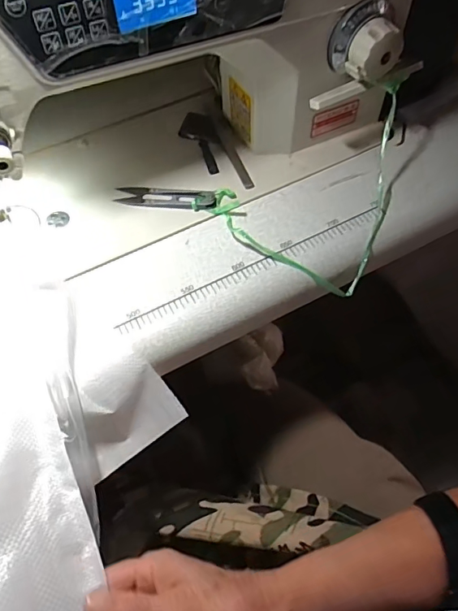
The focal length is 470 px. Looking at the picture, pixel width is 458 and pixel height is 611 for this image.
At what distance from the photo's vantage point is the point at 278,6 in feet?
1.140

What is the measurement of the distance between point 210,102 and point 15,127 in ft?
0.797

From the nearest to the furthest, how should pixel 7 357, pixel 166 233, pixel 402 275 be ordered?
pixel 7 357 < pixel 166 233 < pixel 402 275

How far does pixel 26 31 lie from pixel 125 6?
0.065 metres

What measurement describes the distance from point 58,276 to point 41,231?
64 millimetres

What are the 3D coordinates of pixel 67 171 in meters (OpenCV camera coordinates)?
(-0.165, -0.137, 0.478)

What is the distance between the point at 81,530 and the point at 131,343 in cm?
13.8

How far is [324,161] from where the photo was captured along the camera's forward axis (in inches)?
18.38

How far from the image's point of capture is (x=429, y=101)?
0.509m

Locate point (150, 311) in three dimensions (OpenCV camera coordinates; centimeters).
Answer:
(-6.5, 0.5, 39.0)

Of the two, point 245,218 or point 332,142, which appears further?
point 332,142

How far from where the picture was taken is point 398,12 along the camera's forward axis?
1.317 feet

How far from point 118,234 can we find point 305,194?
0.181m

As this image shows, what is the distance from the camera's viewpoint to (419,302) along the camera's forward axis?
76.9cm

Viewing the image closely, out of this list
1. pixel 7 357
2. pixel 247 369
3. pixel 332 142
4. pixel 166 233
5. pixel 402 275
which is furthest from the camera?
pixel 402 275

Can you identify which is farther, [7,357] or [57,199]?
[57,199]

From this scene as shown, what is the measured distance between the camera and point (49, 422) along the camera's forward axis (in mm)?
330

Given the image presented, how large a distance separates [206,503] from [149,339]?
0.176 m

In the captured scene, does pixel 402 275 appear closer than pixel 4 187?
No

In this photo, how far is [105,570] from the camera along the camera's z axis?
30.3 centimetres

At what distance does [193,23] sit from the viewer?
1.077ft

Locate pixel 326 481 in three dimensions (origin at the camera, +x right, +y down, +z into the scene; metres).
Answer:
(0.105, 0.188, 0.501)

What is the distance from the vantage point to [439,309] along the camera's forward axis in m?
0.739
